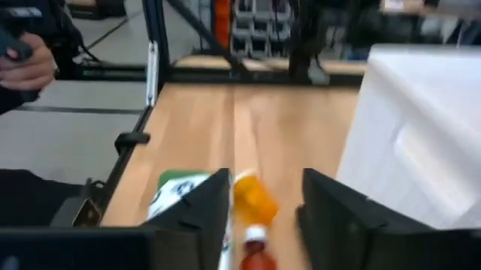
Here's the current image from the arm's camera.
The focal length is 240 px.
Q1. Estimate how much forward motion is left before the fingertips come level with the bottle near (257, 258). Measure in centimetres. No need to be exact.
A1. 11 centimeters

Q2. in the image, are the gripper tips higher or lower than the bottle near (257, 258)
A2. higher

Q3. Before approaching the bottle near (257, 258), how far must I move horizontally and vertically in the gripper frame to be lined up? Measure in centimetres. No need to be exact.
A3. right 1 centimeter, down 17 centimeters

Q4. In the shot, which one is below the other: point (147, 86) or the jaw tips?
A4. the jaw tips

